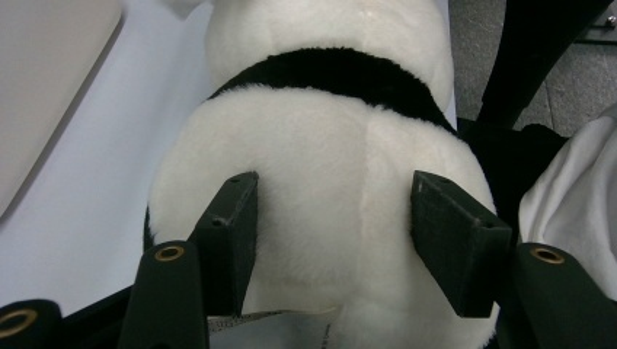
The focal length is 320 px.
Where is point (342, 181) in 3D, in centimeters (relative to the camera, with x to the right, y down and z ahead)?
(1.1, 0.2, 10.1)

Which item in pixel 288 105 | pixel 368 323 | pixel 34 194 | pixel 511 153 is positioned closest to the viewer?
pixel 368 323

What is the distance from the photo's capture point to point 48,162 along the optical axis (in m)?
0.244

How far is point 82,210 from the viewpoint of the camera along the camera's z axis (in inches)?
8.95

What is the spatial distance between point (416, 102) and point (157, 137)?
0.202 meters

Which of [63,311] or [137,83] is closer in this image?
[63,311]

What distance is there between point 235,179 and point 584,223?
27.0 centimetres

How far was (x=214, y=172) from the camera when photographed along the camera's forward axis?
116 millimetres

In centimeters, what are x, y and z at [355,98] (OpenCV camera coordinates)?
(1.8, -3.0, 12.3)

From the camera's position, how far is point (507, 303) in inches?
2.62

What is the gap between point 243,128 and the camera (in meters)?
0.119

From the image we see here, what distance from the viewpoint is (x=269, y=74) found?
135 millimetres

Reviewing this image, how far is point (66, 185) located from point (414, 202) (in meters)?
0.255

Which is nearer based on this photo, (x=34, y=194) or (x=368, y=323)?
(x=368, y=323)

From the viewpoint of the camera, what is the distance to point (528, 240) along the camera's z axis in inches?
10.13

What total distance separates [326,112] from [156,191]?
0.245 feet

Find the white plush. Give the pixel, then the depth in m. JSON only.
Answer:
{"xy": [328, 218], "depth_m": 0.098}

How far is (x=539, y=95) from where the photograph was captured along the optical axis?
3.321ft
